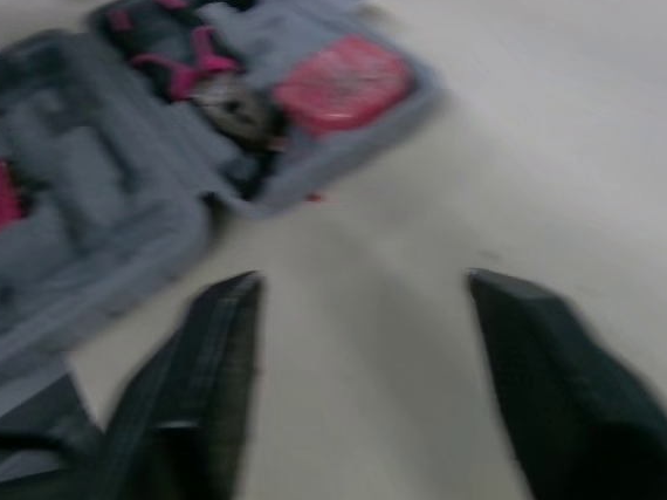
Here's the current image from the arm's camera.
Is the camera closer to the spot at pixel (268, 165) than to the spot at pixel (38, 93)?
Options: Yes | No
Yes
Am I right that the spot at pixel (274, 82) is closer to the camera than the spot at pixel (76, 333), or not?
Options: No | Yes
No
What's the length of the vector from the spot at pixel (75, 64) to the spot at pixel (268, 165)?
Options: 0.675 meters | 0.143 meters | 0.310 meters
0.143 meters
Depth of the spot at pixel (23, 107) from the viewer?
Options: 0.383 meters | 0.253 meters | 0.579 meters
0.253 meters
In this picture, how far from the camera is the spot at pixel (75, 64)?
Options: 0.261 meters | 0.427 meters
0.261 meters
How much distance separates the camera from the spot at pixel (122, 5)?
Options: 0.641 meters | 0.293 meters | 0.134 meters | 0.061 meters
0.293 meters
